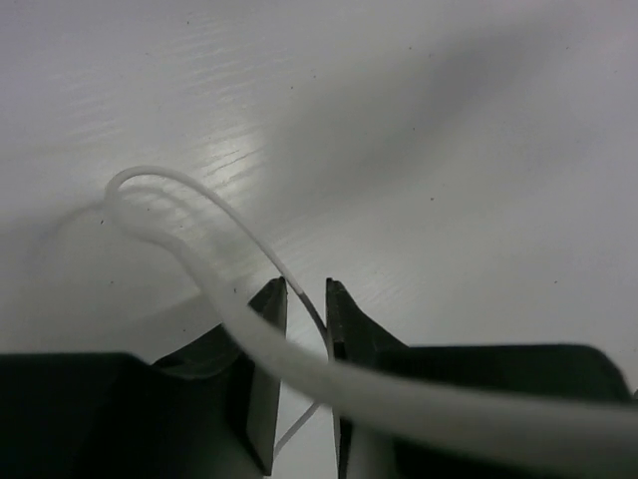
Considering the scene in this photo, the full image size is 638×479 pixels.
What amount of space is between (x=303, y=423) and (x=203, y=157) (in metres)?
0.134

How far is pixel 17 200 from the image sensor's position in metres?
0.139

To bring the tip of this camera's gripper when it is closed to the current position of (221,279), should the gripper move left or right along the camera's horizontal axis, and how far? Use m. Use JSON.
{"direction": "left", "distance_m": 0.038}

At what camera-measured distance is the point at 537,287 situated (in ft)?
0.879

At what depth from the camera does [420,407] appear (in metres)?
0.034

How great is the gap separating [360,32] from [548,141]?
6.27 inches

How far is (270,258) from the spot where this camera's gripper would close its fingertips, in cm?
3.9

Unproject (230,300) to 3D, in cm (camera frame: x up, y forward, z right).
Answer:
(-2.7, 17.4, -4.1)

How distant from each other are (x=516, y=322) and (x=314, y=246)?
158 millimetres

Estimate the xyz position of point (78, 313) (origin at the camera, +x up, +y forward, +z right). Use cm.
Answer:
(-2.8, 14.8, -9.4)

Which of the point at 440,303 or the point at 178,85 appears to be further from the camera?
the point at 440,303

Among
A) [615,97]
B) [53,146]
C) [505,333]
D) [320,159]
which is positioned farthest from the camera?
[615,97]

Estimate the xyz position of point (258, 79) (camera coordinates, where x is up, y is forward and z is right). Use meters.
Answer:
(0.073, 0.178, -0.029)

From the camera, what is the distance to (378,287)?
20.9cm

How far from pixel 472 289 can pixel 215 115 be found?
17.7 cm

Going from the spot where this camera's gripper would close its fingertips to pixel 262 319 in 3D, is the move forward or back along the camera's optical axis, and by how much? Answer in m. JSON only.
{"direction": "back", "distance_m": 0.040}

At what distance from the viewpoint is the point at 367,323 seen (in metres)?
0.099

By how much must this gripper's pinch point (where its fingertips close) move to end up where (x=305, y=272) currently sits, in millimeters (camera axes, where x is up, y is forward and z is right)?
(3, 41, -2)

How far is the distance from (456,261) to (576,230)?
0.122 metres

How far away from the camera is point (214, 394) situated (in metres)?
0.063

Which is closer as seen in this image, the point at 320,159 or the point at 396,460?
the point at 396,460

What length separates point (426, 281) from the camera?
22.3 centimetres

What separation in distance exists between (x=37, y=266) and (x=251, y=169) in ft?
0.299

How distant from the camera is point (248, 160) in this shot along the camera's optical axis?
17.7 cm

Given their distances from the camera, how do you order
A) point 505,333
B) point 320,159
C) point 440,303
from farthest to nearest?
point 505,333
point 440,303
point 320,159

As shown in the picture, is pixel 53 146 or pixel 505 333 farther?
pixel 505 333

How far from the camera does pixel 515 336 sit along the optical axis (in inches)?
10.19
